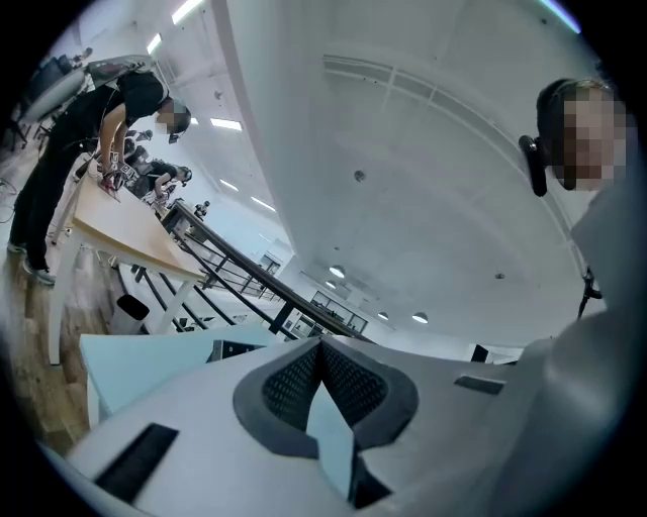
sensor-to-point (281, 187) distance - 2.61 metres
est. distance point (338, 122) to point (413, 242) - 2.97 metres
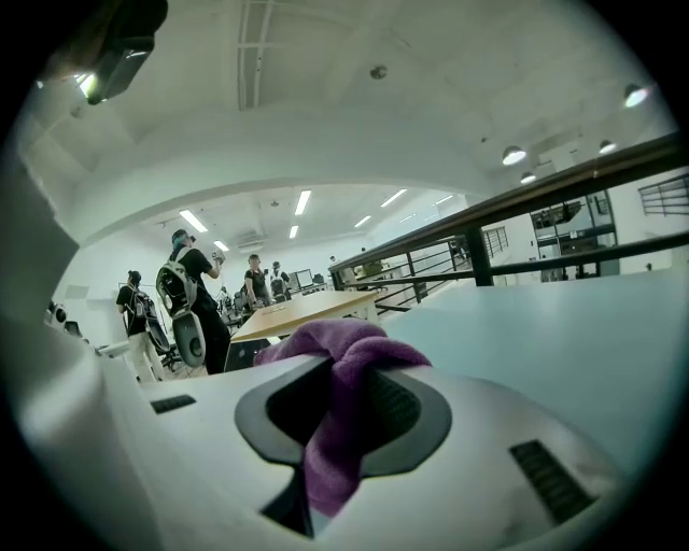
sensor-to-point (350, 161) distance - 2.10 metres
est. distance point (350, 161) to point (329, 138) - 0.47 metres
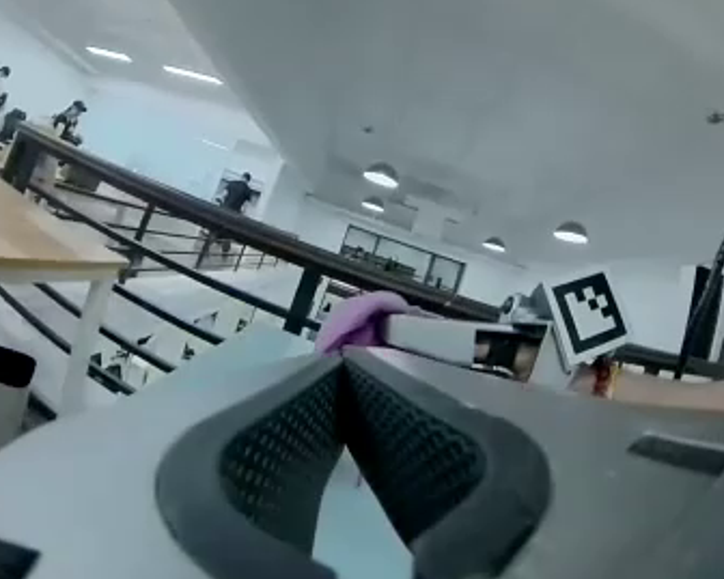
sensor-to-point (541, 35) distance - 2.17 metres
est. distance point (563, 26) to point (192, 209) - 3.31 metres
